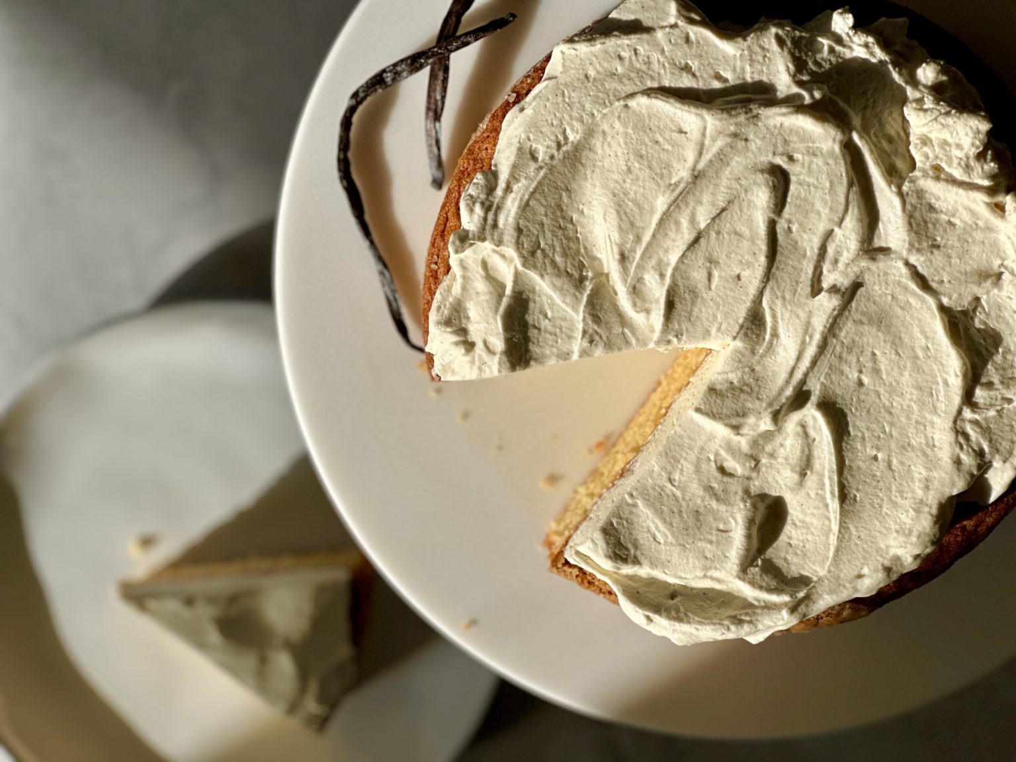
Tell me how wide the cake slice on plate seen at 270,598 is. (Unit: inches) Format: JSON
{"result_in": 3.0}
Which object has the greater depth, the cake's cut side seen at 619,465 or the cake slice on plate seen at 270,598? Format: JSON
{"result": "cake slice on plate"}
